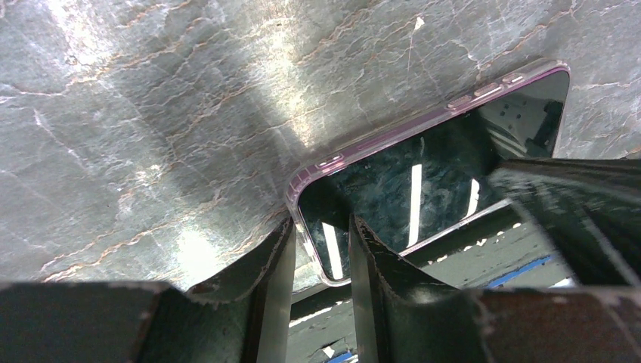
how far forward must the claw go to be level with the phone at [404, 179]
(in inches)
About 0.6in

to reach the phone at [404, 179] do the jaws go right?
Yes

